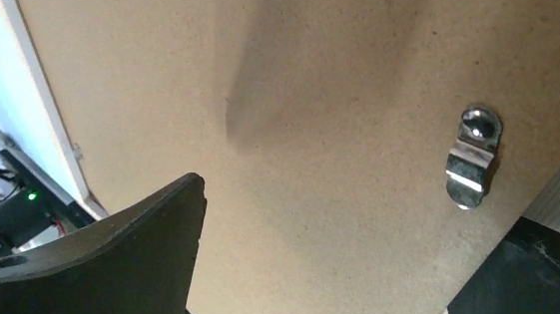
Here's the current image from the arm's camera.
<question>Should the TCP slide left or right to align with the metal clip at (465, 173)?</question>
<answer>Hmm, right.</answer>
